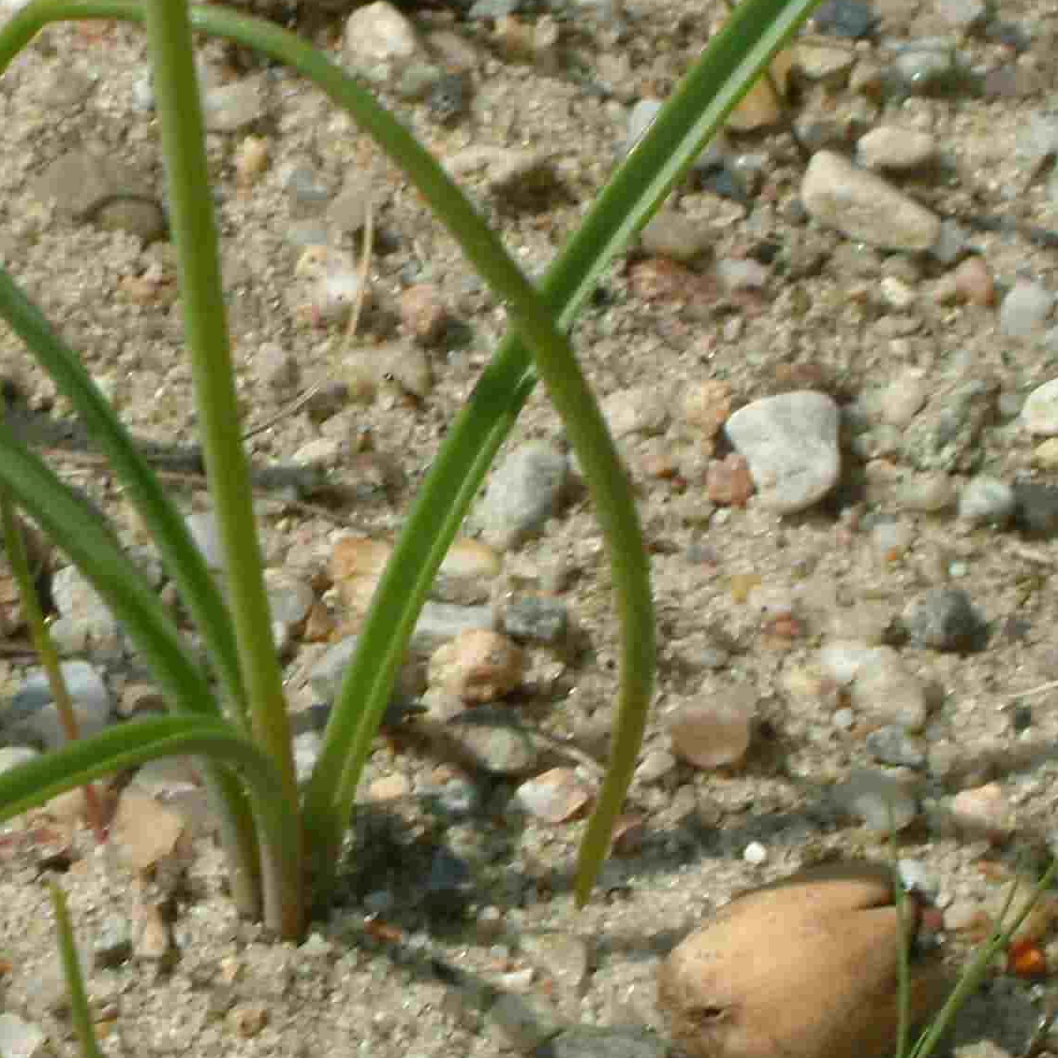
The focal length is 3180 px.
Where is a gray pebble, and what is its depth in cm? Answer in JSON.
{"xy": [866, 206], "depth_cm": 32.8}
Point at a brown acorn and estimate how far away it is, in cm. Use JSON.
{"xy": [799, 979], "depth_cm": 26.6}
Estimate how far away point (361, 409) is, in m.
0.318
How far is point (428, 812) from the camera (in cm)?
29.0
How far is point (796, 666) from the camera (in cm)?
29.8
